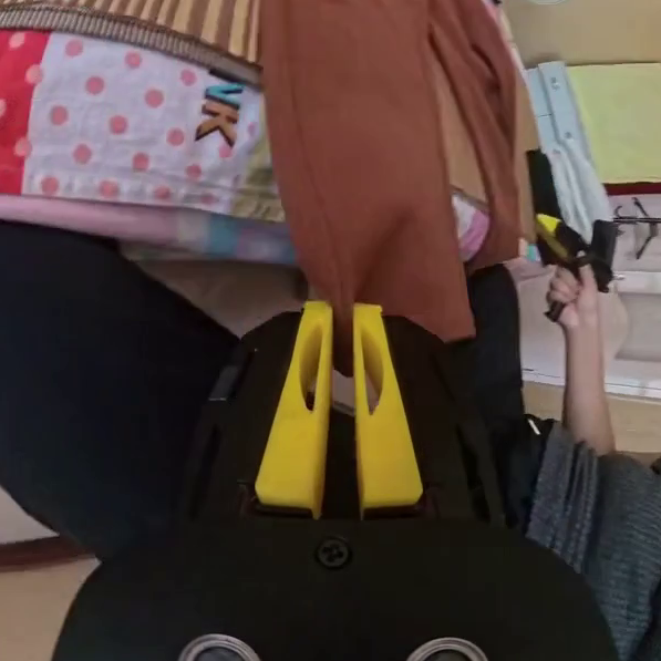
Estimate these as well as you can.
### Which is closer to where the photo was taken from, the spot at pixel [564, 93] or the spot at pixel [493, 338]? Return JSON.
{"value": "spot at pixel [493, 338]"}

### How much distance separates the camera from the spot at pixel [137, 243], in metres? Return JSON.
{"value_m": 0.20}

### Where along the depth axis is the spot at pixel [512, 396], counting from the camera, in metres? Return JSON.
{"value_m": 0.56}

